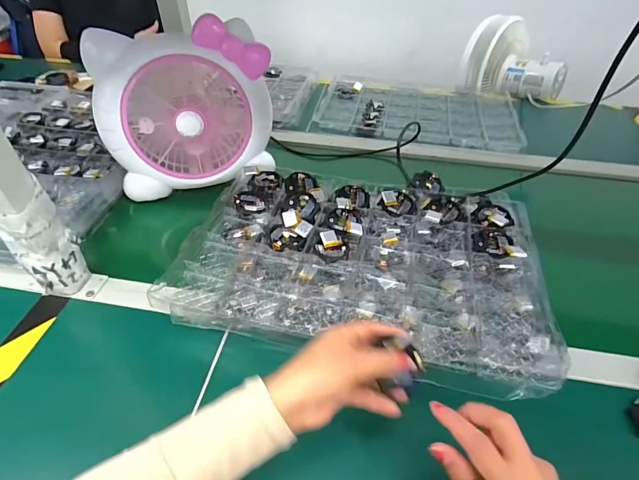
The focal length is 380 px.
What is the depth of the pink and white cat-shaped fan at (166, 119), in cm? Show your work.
Endpoints: (92, 110), (273, 110)
True span ≈ 28.5 cm
Span in the image = 273 - 92 = 181 px
Depth = focal length * true span / span in the image = 380 * 28.5 / 181 = 59.8 cm
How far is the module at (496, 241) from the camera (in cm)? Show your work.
Endpoints: (472, 250), (526, 252)
True span ≈ 7.0 cm
Span in the image = sqrt((526 - 472)^2 + (252 - 250)^2) = 54 px
Depth = focal length * true span / span in the image = 380 * 7.0 / 54 = 49.3 cm
